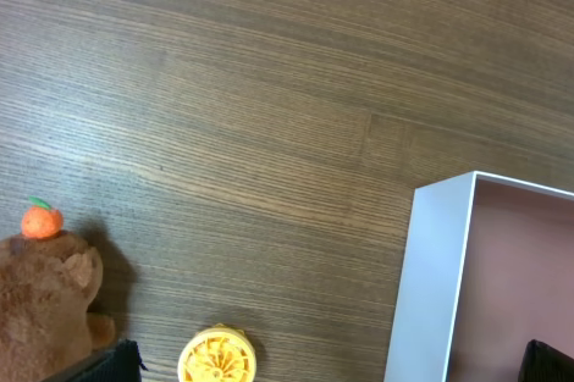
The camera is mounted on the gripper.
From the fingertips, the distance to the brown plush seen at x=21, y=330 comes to 19.3cm.
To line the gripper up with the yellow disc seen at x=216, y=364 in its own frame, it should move 7.8cm to the left and 13.2cm down.
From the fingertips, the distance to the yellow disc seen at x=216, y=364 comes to 19.7cm.
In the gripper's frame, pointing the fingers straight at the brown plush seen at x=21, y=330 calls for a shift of 15.9cm to the left and 6.7cm down.
